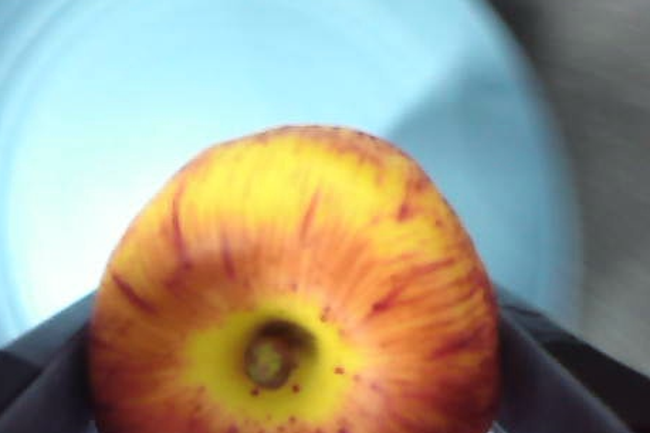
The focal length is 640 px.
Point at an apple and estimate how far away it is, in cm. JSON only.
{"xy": [295, 301], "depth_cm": 9.1}
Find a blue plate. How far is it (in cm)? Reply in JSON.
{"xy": [197, 13], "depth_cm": 21.1}
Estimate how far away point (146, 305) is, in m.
0.094
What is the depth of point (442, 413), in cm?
9.0
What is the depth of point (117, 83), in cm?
21.6
